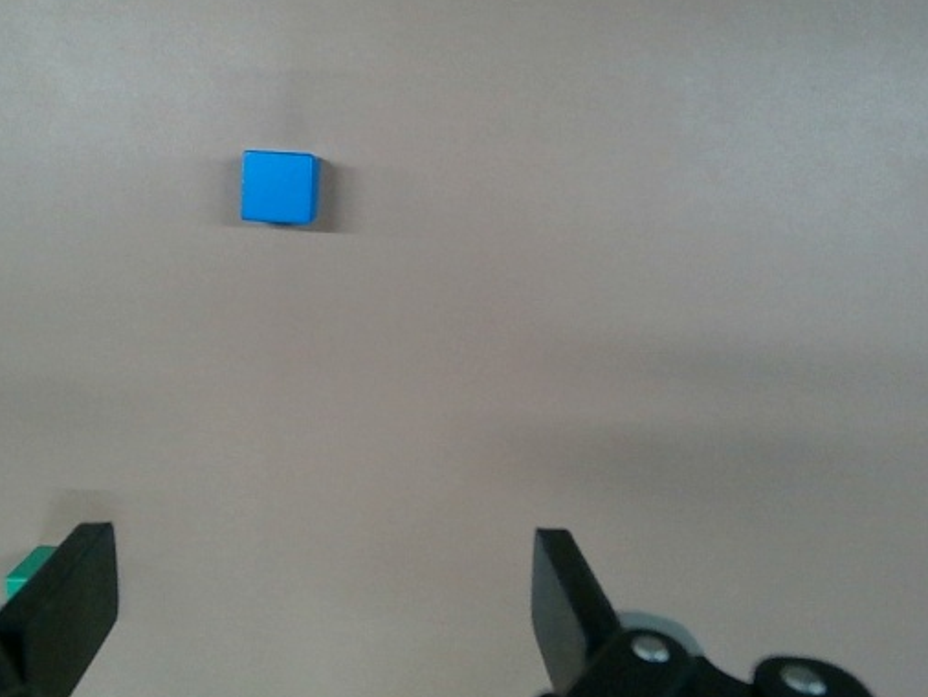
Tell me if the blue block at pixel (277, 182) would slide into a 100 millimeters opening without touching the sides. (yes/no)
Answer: yes
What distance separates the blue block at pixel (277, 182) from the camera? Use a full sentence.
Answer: From where the picture was taken, the blue block at pixel (277, 182) is about 491 millimeters away.
